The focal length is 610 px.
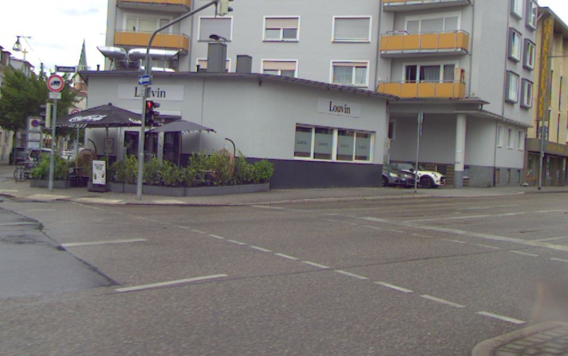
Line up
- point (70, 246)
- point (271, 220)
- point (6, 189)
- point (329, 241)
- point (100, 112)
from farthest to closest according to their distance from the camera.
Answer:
point (100, 112) → point (6, 189) → point (271, 220) → point (329, 241) → point (70, 246)

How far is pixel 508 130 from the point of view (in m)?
45.2

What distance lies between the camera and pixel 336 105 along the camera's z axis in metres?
26.8

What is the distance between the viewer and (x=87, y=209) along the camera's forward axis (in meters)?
15.1

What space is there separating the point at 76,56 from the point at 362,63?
66.1 feet

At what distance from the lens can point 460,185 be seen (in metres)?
36.5

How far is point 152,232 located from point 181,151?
533 inches

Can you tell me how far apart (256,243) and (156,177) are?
11.9 metres

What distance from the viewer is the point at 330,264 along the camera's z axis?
8589 mm

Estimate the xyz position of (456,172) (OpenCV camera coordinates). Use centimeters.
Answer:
(993, -35, 3736)

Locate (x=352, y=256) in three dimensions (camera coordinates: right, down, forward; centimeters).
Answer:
(97, 110, 923)

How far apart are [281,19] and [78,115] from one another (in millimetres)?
21518

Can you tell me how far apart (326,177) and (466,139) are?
17.3 meters

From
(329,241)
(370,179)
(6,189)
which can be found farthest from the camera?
(370,179)

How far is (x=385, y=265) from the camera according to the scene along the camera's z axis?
8663mm

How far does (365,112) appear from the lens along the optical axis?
92.9 feet

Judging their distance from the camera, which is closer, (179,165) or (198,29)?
(179,165)

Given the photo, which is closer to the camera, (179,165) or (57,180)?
(179,165)

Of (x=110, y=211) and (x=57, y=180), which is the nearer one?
(x=110, y=211)

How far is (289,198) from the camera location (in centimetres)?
2152

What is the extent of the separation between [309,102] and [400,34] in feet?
45.9

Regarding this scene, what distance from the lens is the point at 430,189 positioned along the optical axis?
30434 mm

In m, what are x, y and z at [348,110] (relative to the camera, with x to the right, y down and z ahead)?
(2.81, -2.90, 27.50)
